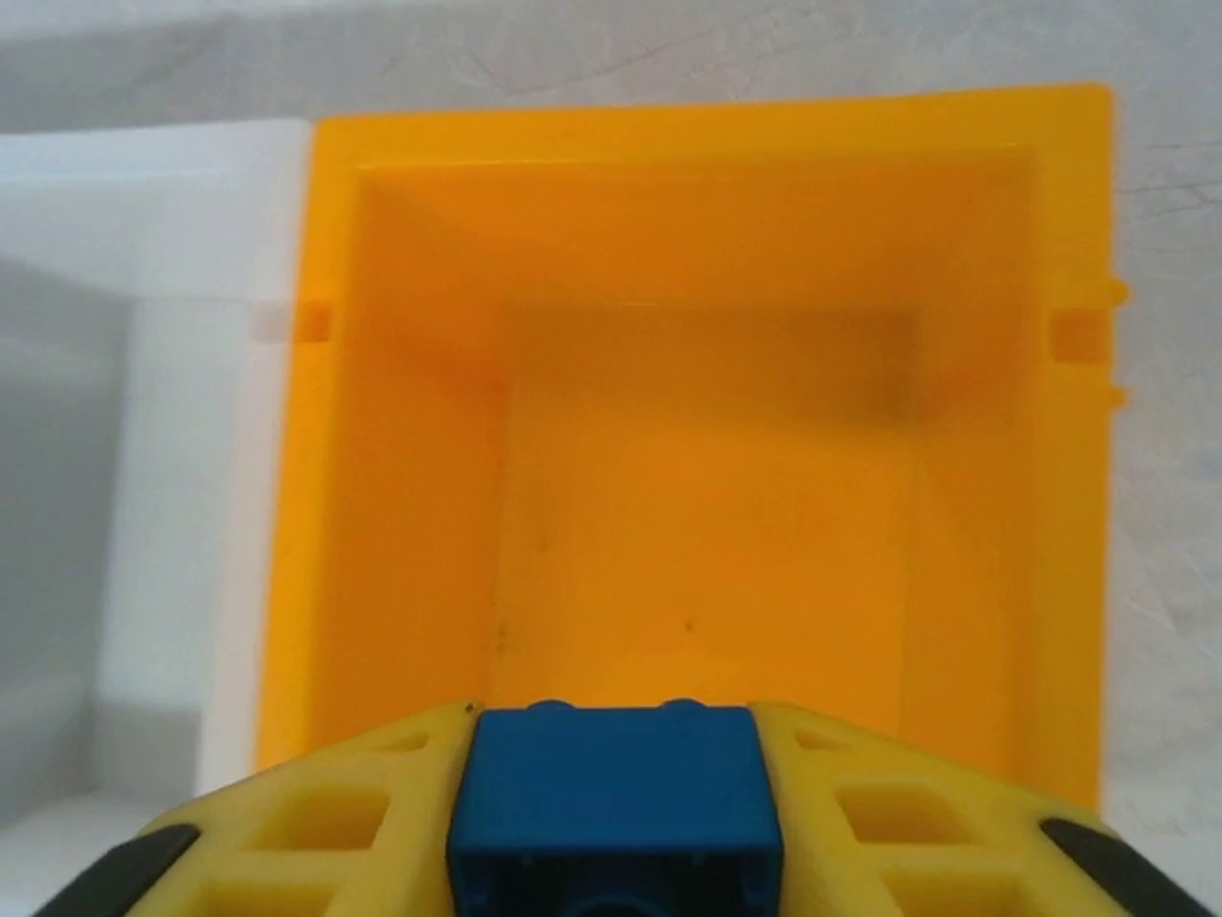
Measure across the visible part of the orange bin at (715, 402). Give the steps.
Actual size ~ 11.7 cm
Opposite edges: (289, 406), (1105, 445)
Size in pixels = sqrt((1105 - 289)**2 + (445 - 406)**2) = 817 px
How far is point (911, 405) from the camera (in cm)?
17.2
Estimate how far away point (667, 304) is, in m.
0.184
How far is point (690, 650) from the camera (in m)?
0.179
